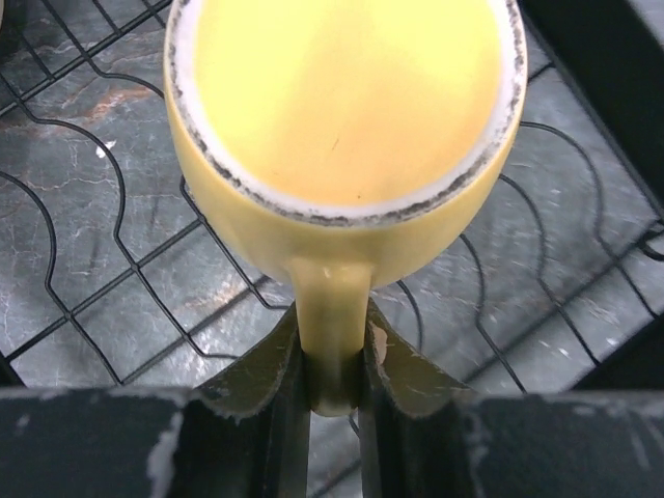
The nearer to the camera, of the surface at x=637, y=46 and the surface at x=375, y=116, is the surface at x=375, y=116.
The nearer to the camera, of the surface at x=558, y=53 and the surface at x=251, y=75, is the surface at x=251, y=75.
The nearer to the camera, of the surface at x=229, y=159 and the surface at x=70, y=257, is the surface at x=229, y=159.
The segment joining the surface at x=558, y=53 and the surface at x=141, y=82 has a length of 7.9 in.
